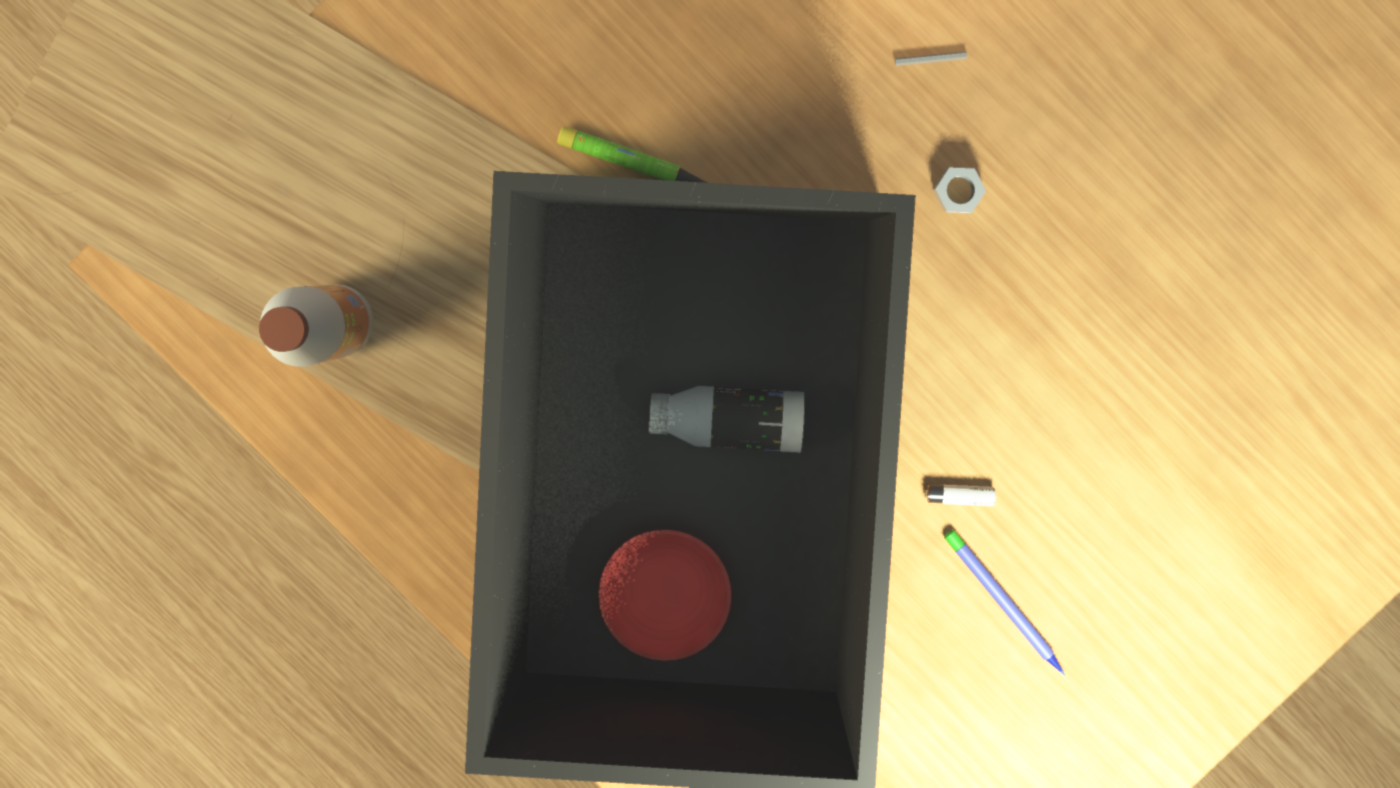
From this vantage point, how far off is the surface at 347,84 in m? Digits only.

1.23

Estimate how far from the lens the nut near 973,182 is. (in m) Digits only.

1.22

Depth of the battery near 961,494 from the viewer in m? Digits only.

1.24

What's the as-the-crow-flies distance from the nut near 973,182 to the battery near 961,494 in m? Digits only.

0.23

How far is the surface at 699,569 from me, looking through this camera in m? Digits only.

1.25

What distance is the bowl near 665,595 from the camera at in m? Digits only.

1.25

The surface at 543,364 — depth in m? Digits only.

1.24

